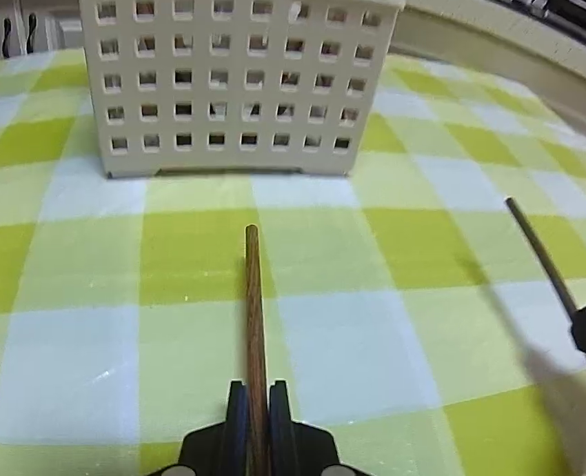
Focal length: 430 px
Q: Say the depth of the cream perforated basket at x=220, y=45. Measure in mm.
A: About 180 mm.
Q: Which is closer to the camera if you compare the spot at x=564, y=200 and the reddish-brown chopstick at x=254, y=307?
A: the reddish-brown chopstick at x=254, y=307
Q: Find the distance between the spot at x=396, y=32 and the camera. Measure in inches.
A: Maybe 20.1 in.
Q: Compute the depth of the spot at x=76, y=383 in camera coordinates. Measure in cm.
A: Depth: 13.3 cm.
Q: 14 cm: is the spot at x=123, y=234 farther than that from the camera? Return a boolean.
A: true
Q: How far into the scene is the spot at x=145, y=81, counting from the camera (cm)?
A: The spot at x=145, y=81 sits about 18.6 cm away.
